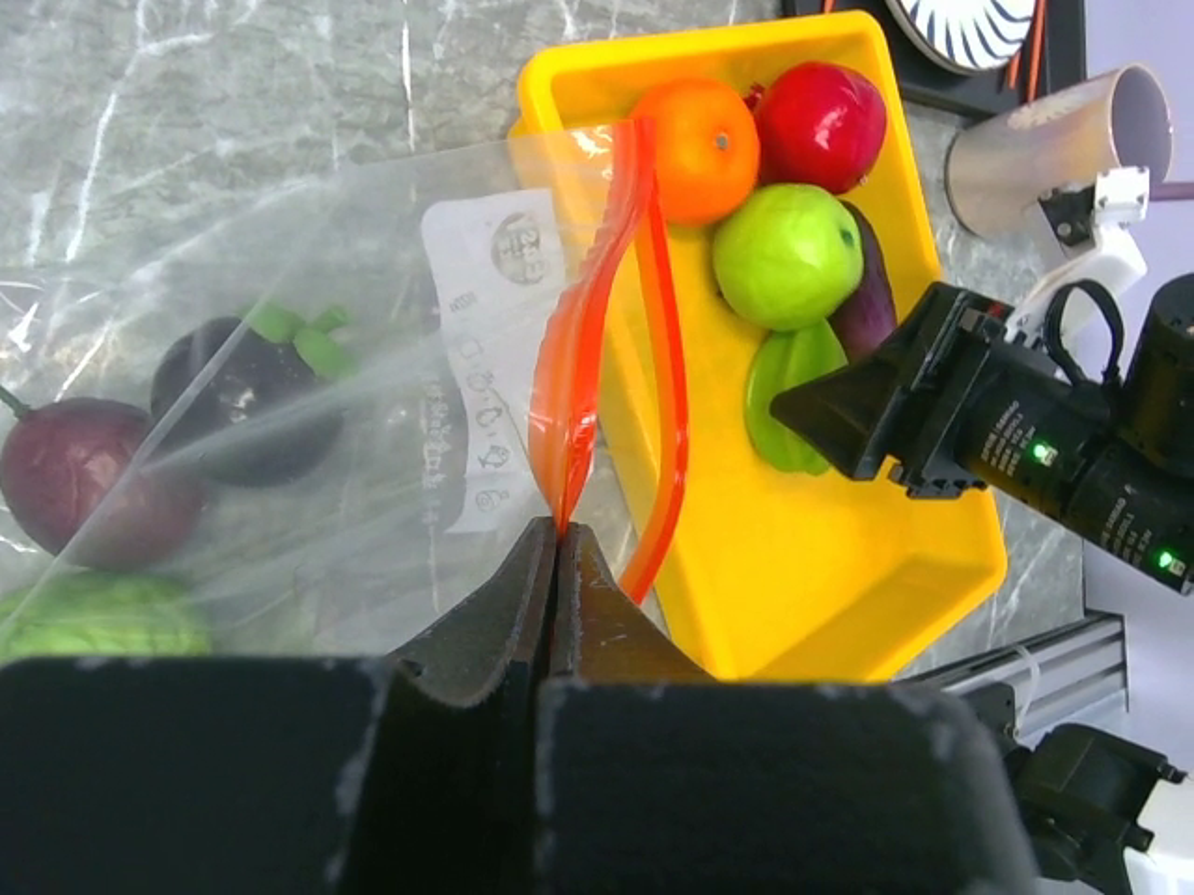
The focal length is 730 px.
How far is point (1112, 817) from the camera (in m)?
0.402
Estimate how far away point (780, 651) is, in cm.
46.9
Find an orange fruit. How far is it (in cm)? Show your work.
Position in the image: (696, 150)
Opposite edges: (680, 80), (724, 215)
Size in pixels = √((724 - 680)² + (215 - 80)²) = 142 px
Real size ≈ 7.0 cm
Distance from the camera = focal length · real size / size in pixels = 730 · 7.0 / 142 = 36.0 cm
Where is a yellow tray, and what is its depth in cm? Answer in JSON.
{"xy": [819, 578], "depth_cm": 48.6}
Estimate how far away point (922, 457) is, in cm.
33.6
